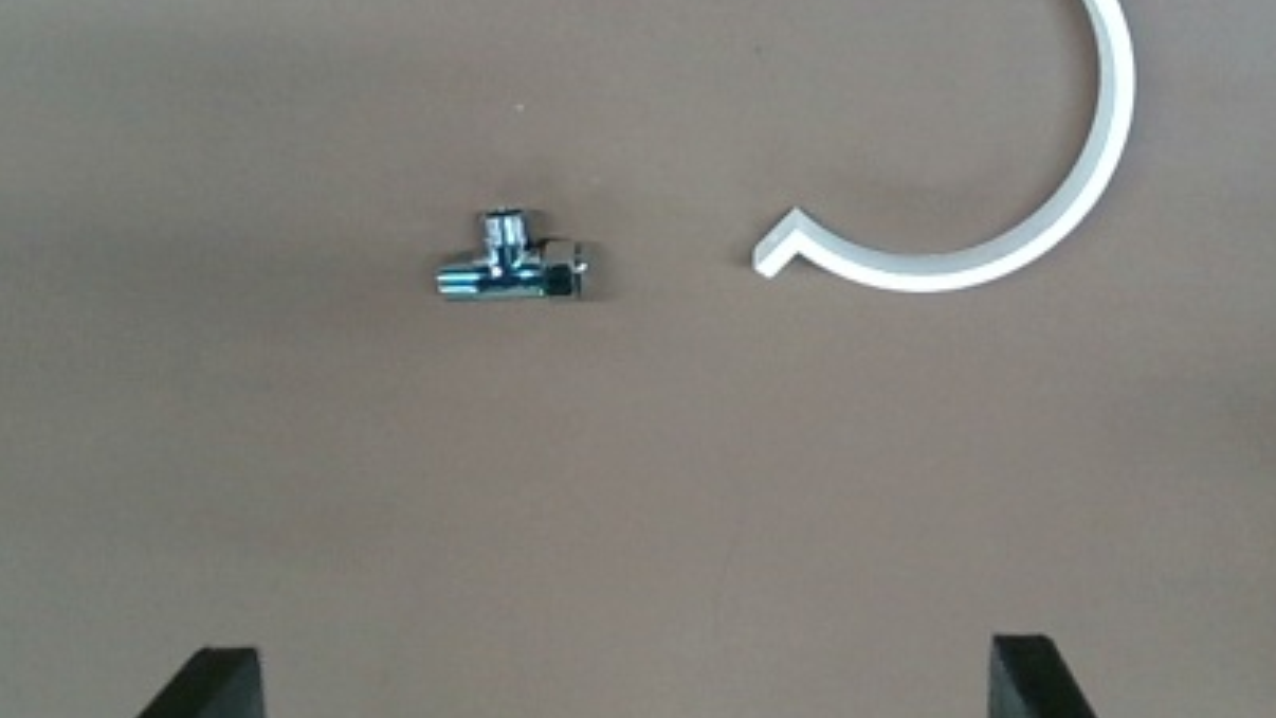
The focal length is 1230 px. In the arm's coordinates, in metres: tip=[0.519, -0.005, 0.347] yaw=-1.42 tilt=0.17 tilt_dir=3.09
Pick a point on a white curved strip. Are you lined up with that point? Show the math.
White curved strip: pixel (798, 239)
Where the gripper would land: (713, 140)
Gap right in the picture ≈ 0.033 m
Gap up in the picture ≈ -0.037 m
Picture right, in the arm's axes = (cos(yaw), sin(yaw)) = (cos(-1.42), sin(-1.42)) = (0.150, -0.989)
Picture up, in the arm's axes = (-sin(yaw), cos(yaw)) = (0.989, 0.150)
Move = gap right × picture right + gap up × picture up = 0.033 × (0.150, -0.989) + (-0.037) × (0.989, 0.150) = (-0.032, -0.038) m
Target = tip + move = (0.519, -0.005) + (-0.032, -0.038) = (0.487, -0.043) m
Distance to move = √((-0.032)² + (-0.038)²) = 0.050 m
Lined up (within 0.02 m)? 0.050 ≥ 0.02, so no
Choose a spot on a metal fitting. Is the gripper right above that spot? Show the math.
Metal fitting: pixel (515, 262)
Where the gripper would land: (713, 140)
Gap right in the picture ≈ -0.082 m
Gap up in the picture ≈ -0.045 m
Picture right, in the arm's axes = (cos(yaw), sin(yaw)) = (cos(-1.42), sin(-1.42)) = (0.150, -0.989)
Picture up, in the arm's axes = (-sin(yaw), cos(yaw)) = (0.989, 0.150)
Move = gap right × picture right + gap up × picture up = -0.082 × (0.150, -0.989) + (-0.045) × (0.989, 0.150) = (-0.057, 0.074) m
Target = tip + move = (0.519, -0.005) + (-0.057, 0.074) = (0.462, 0.069) m
Distance to move = √((-0.057)² + 0.074²) = 0.093 m
Lined up (within 0.02 m)? 0.093 ≥ 0.02, so no
